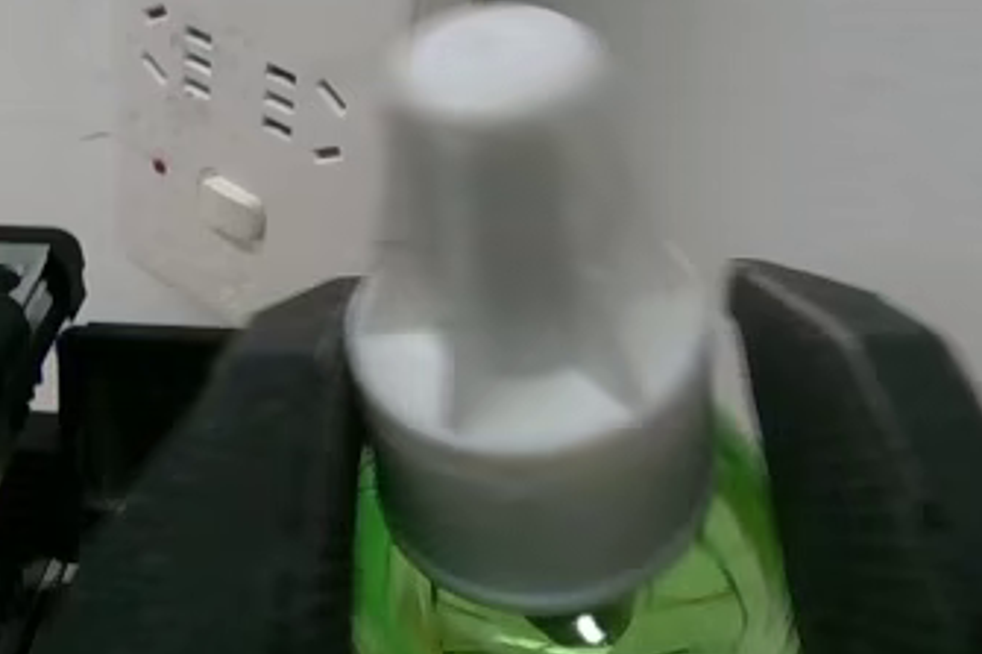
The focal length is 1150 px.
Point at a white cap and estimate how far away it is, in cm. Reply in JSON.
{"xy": [529, 327], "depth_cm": 7.8}
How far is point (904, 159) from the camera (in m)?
0.213
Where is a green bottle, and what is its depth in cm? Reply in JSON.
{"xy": [625, 508], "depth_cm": 8.1}
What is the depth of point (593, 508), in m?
0.080
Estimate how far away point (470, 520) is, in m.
0.081
